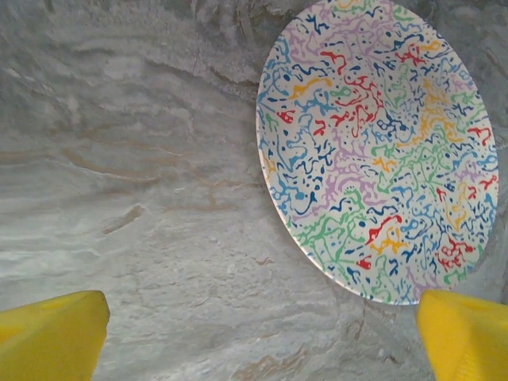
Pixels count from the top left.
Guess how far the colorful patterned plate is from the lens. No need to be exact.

25 cm

